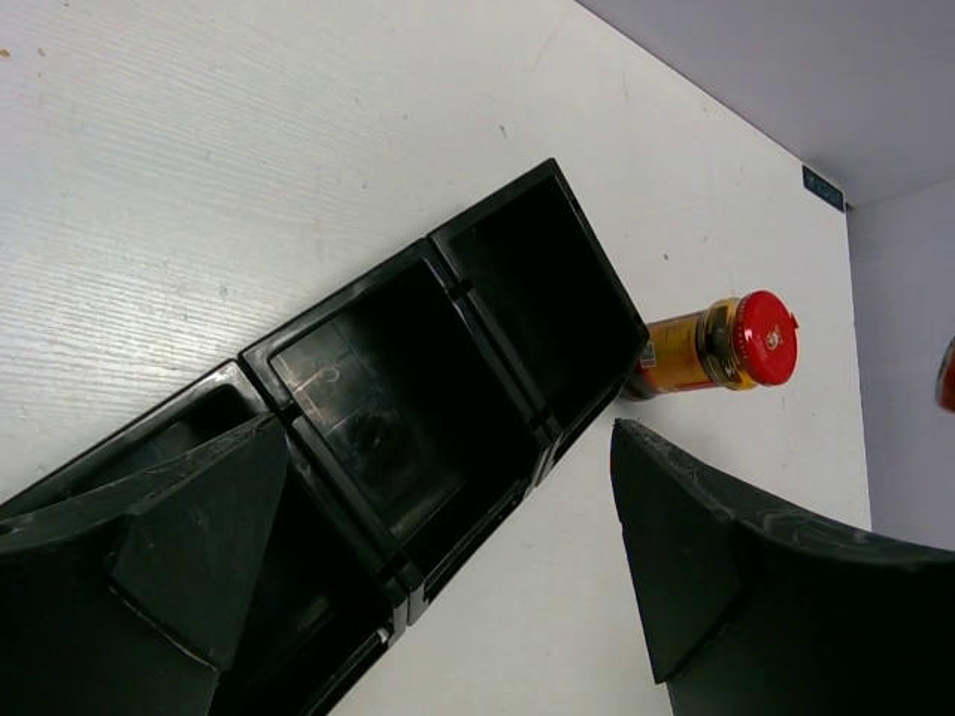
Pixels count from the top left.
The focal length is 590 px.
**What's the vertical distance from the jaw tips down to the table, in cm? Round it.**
The drop is 21 cm.

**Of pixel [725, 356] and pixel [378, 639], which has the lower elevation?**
Pixel [378, 639] is lower.

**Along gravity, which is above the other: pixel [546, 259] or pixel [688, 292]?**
It's pixel [546, 259].

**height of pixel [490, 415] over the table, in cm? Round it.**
Its height is 5 cm.

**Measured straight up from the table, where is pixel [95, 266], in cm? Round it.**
Its height is 0 cm.

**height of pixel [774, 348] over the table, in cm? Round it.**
It's 14 cm up.

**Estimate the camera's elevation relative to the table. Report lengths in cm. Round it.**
It's 34 cm up.

